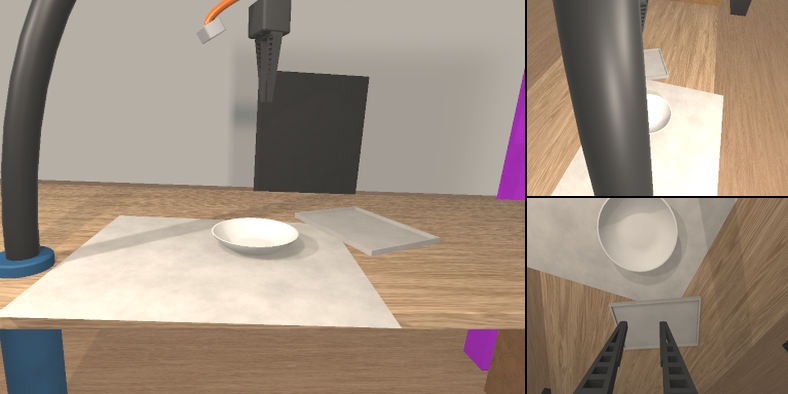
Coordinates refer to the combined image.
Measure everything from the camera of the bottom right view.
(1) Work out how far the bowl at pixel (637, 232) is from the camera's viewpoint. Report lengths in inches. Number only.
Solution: 14.6
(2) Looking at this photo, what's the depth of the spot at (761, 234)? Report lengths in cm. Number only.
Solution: 37.5
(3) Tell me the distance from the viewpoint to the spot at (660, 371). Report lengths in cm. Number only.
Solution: 69.8
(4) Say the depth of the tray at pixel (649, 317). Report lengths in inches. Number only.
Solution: 20.4
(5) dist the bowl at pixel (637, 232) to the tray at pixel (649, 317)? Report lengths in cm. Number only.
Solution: 26.9
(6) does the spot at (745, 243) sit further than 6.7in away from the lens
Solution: Yes.
